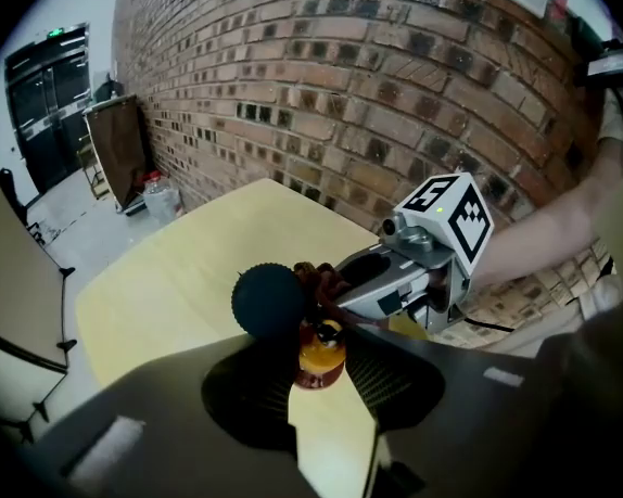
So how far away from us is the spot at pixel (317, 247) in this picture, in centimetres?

The spot at pixel (317, 247) sits about 35.7 centimetres away.

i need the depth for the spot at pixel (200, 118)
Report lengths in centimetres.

The depth is 51.8 centimetres.

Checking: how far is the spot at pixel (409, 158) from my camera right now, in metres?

Depth: 0.283 metres.

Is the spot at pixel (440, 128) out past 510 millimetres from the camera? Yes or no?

No.

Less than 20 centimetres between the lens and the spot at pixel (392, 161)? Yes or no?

No.

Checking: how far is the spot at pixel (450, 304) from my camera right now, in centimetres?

The camera is 11.3 centimetres from the spot at pixel (450, 304).

